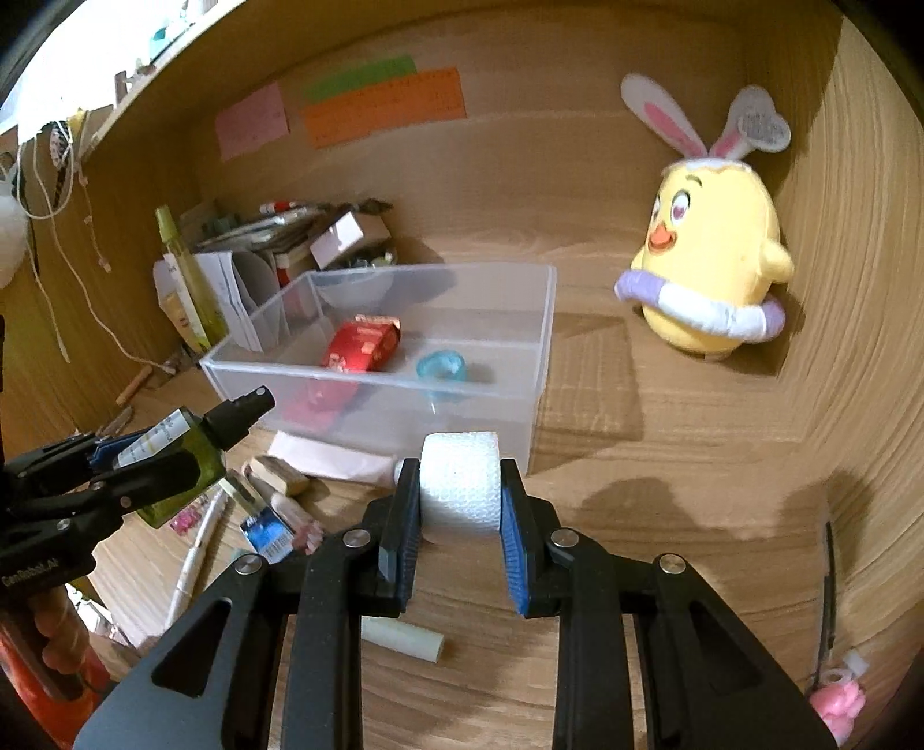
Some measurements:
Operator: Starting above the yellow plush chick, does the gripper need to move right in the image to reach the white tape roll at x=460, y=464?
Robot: no
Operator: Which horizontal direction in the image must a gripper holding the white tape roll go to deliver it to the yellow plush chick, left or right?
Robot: right
